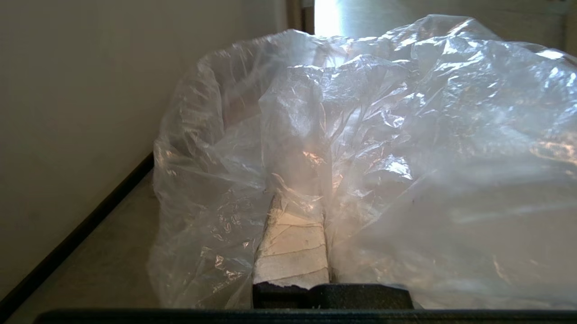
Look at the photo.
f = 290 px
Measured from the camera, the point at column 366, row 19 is 1.651 meters away.
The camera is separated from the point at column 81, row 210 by 0.969 meters.
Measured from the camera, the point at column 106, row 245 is 0.853 meters away.
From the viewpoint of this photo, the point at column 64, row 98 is 0.680 meters away.
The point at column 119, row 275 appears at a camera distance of 0.791 meters.
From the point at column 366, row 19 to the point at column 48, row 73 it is 1.535 meters.
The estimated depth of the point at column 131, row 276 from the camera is 0.786 meters.
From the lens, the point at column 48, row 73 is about 0.649 meters away.
